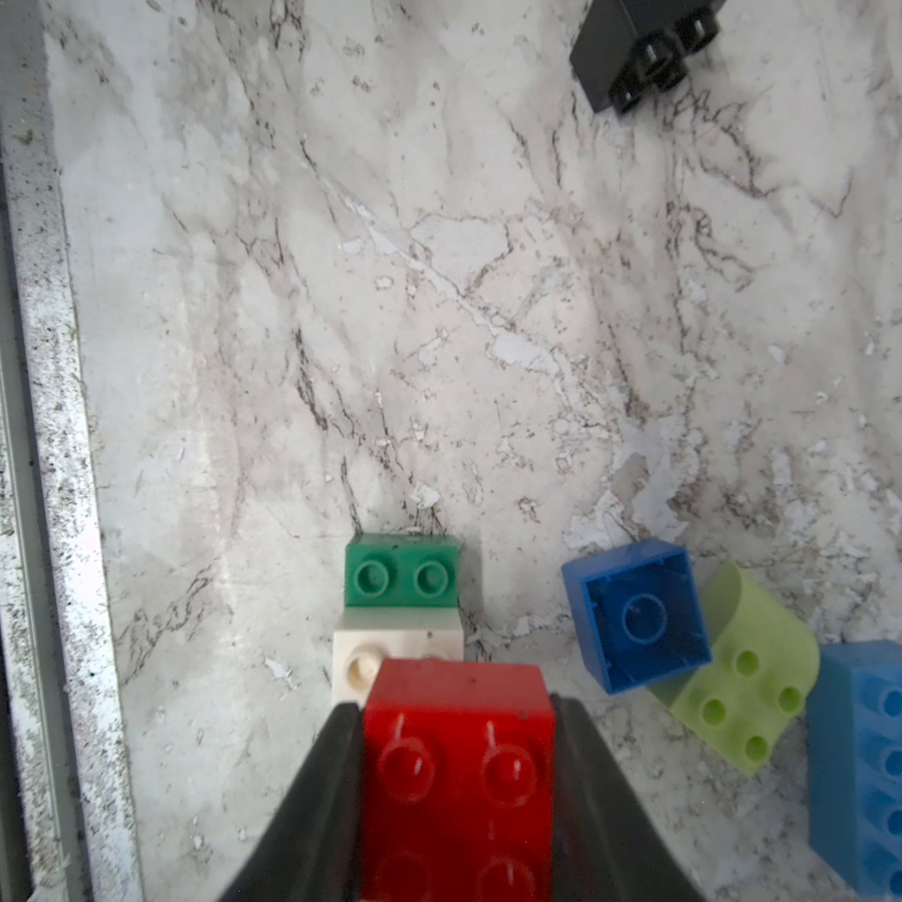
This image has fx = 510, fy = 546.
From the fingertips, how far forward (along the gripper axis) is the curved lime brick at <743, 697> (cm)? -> Looks like 3.9 cm.
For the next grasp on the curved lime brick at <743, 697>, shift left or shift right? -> It's right for the curved lime brick at <743, 697>.
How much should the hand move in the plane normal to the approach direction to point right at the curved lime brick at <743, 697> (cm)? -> Shift 8.6 cm right and 3.8 cm down.
